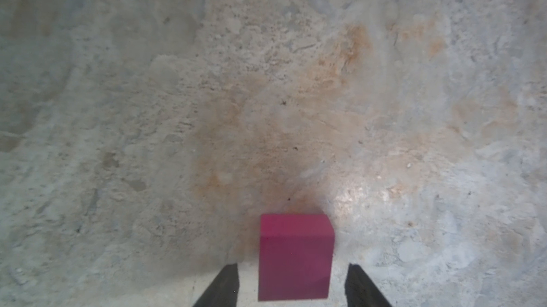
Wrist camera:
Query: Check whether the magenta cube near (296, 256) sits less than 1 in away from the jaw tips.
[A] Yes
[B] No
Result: A
